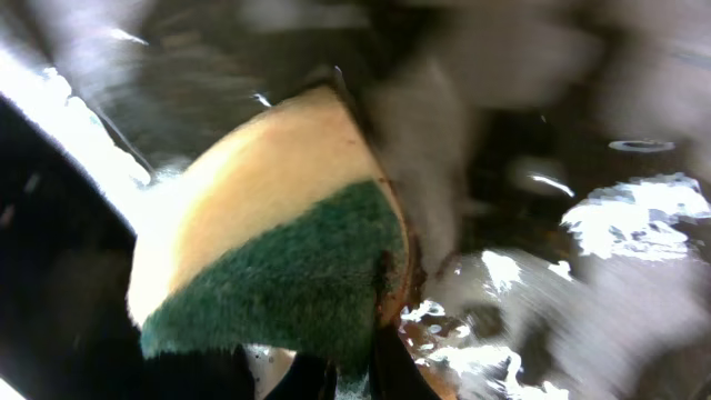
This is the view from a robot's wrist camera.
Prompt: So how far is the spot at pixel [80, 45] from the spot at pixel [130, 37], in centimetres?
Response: 1.1 centimetres

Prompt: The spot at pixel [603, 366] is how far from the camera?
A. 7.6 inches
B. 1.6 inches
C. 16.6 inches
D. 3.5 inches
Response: D. 3.5 inches

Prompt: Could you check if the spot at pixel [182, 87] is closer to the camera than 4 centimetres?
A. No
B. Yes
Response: A. No

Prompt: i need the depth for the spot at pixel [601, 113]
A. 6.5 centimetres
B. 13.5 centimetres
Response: A. 6.5 centimetres

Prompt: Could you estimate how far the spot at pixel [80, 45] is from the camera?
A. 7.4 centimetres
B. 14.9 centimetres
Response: A. 7.4 centimetres

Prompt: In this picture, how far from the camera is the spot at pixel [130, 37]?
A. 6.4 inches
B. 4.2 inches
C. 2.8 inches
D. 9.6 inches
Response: C. 2.8 inches

